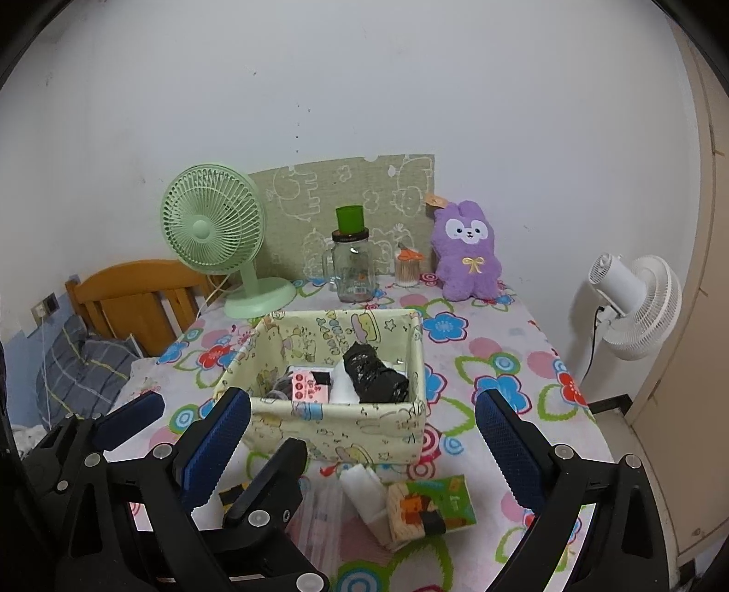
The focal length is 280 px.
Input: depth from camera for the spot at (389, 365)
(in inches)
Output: 14.0 in, roughly.
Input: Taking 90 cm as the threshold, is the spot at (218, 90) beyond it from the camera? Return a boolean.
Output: False
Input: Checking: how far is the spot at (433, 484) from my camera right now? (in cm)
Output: Around 20.0 cm.
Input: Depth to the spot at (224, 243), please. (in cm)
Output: About 44.5 cm from the camera.
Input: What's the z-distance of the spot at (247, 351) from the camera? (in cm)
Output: Roughly 29.6 cm from the viewpoint.
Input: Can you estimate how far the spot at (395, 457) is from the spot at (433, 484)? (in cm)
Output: I'd say 5.0 cm.
